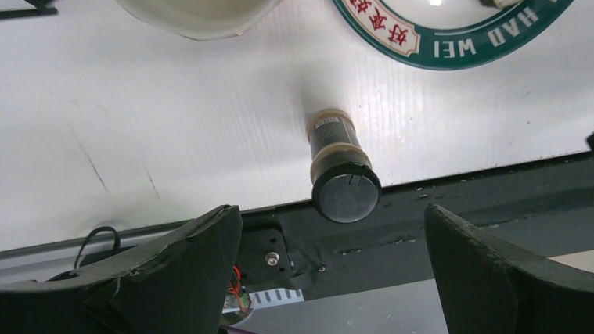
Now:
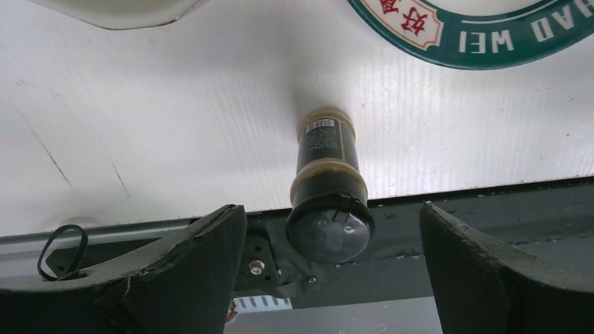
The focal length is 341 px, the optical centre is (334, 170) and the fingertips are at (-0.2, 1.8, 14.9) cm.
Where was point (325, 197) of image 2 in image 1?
[342, 166]
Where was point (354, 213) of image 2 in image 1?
[366, 176]
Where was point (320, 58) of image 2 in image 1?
[323, 68]
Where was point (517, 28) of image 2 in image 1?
[477, 37]
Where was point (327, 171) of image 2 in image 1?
[339, 150]
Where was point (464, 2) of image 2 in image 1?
[436, 19]
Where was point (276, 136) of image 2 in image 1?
[288, 136]
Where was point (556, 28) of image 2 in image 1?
[507, 35]
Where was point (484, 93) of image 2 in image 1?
[457, 90]
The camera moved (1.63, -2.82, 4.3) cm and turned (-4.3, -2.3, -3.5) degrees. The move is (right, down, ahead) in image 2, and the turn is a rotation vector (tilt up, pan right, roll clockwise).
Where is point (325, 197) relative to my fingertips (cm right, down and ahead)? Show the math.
Match in image 1: (342, 166)
Lens distortion: small
With the camera's turn undone = (342, 166) rotated by (4.3, 2.3, 3.5) degrees = (357, 141)
Shift in y = 141 - 197 = -56 px
Pixels from centre = 141 - 170 = -29 px
Depth = (focal length * move down - pixels from centre * move ahead) / shift = (341 * (-2.82) - (-29) * 4.3) / (-56) = (-961.62 - (-124.7)) / (-56) = -836.92 / (-56) = 14.9 cm
Right of the camera = (x - centre x) * depth / focal length = (325 - 334) * 14.9 / 341 = -0.4 cm
Down from the camera = (y - centre y) * depth / focal length = (197 - 170) * 14.9 / 341 = 1.2 cm
From the fingertips = (right, down, depth) - fingertips = (-0.4, 1.2, 14.9) - (-0.2, 1.8, 14.9) = (-0.2, -0.6, 0.0) cm
Between the fingers? yes
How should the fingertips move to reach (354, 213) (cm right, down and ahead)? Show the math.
Match in image 1: (366, 176)
Lens distortion: small
With the camera's turn undone = (366, 176) rotated by (4.3, 2.3, 3.5) degrees = (380, 153)
Shift in y = 153 - 213 = -60 px
Pixels from centre = 153 - 170 = -17 px
Depth = (focal length * move down - pixels from centre * move ahead) / shift = (341 * (-2.82) - (-17) * 4.3) / (-60) = (-961.62 - (-73.1)) / (-60) = -888.52 / (-60) = 14.8 cm
Right of the camera = (x - centre x) * depth / focal length = (354 - 334) * 14.8 / 341 = 0.9 cm
Down from the camera = (y - centre y) * depth / focal length = (213 - 170) * 14.8 / 341 = 1.9 cm
From the fingertips = (right, down, depth) - fingertips = (0.9, 1.9, 14.8) - (-0.2, 1.8, 14.9) = (1.1, 0.1, -0.1) cm
Between the fingers? yes
